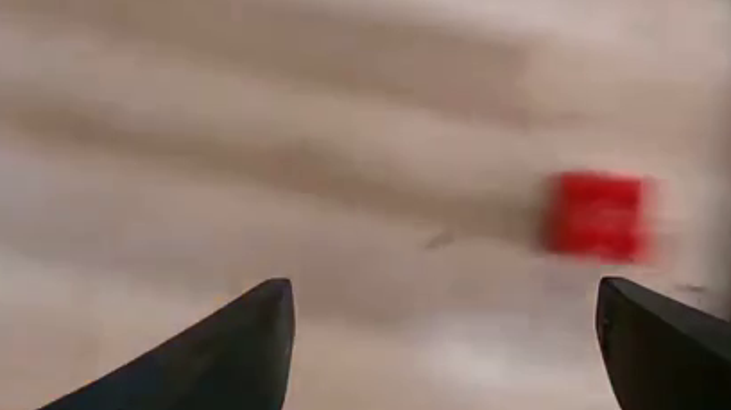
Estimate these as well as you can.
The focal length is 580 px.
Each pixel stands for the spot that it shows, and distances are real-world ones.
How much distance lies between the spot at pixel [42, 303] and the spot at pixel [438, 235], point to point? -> ~15.0 cm
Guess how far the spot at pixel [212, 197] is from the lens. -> ~22.4 cm
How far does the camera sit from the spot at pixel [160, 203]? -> ~22.4 cm
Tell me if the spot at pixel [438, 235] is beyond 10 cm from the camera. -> yes
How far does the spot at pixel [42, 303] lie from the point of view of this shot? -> ~22.2 cm
